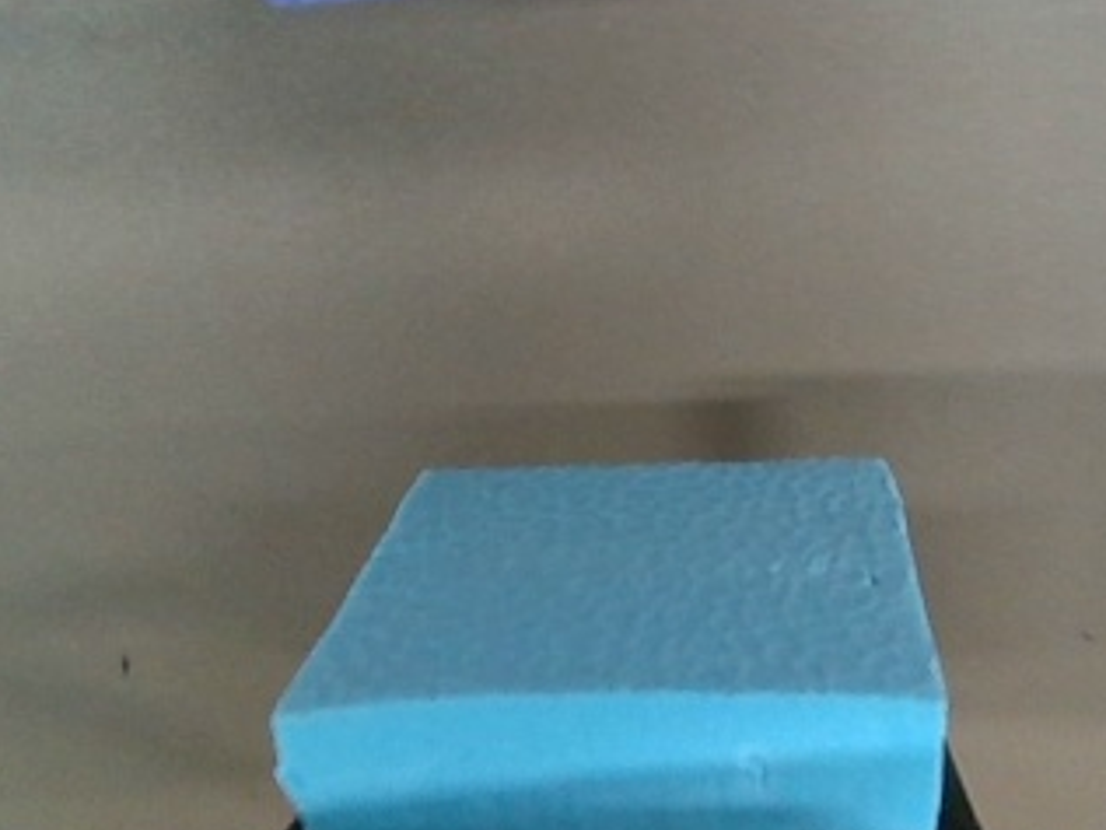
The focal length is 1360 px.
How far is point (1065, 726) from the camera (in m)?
0.214
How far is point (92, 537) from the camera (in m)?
0.212
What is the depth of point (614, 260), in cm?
19.3
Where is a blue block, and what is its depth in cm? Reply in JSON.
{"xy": [610, 730], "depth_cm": 11.4}
